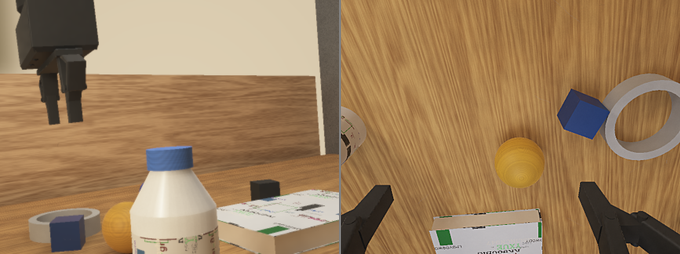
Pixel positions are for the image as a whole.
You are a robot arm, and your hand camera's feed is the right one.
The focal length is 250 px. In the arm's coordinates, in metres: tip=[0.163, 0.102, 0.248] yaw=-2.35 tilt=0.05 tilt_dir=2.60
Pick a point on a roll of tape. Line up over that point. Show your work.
Roll of tape: at (657, 139)
Going straight down, the gripper lands at: (492, 97)
Gap right in the image ~ 0.195 m
Gap up in the image ~ -0.052 m
Image right, in the arm's axes = (cos(yaw), sin(yaw)) = (cos(-2.35), sin(-2.35)) = (-0.703, -0.711)
Image up, in the arm's axes = (-sin(yaw), cos(yaw)) = (0.711, -0.703)
Move = gap right * image right + gap up * image up = 0.195 * (-0.703, -0.711) + (-0.052) * (0.711, -0.703) = (-0.174, -0.102) m
Goal = tip + move = (0.163, 0.102) + (-0.174, -0.102) = (-0.011, 0.000) m
Length of the move = sqrt((-0.174)**2 + (-0.102)**2) = 0.202 m
Already lined up (within 0.02 m)? 0.202 >= 0.02, so no
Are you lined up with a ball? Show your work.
Ball: at (519, 163)
Going straight down, the gripper lands at: (492, 97)
Gap right in the image ~ 0.027 m
Gap up in the image ~ -0.051 m
Image right, in the arm's axes = (cos(yaw), sin(yaw)) = (cos(-2.35), sin(-2.35)) = (-0.703, -0.711)
Image up, in the arm's axes = (-sin(yaw), cos(yaw)) = (0.711, -0.703)
Move = gap right * image right + gap up * image up = 0.027 * (-0.703, -0.711) + (-0.051) * (0.711, -0.703) = (-0.055, 0.017) m
Goal = tip + move = (0.163, 0.102) + (-0.055, 0.017) = (0.108, 0.119) m
Length of the move = sqrt((-0.055)**2 + 0.017**2) = 0.058 m
Lined up (within 0.02 m)? 0.058 >= 0.02, so no
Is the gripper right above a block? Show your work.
Block: at (582, 114)
Going straight down, the gripper lands at: (492, 97)
Gap right in the image ~ 0.090 m
Gap up in the image ~ -0.006 m
Image right, in the arm's axes = (cos(yaw), sin(yaw)) = (cos(-2.35), sin(-2.35)) = (-0.703, -0.711)
Image up, in the arm's axes = (-sin(yaw), cos(yaw)) = (0.711, -0.703)
Move = gap right * image right + gap up * image up = 0.090 * (-0.703, -0.711) + (-0.006) * (0.711, -0.703) = (-0.068, -0.060) m
Goal = tip + move = (0.163, 0.102) + (-0.068, -0.060) = (0.095, 0.042) m
Length of the move = sqrt((-0.068)**2 + (-0.060)**2) = 0.091 m
Lined up (within 0.02 m)? 0.091 >= 0.02, so no
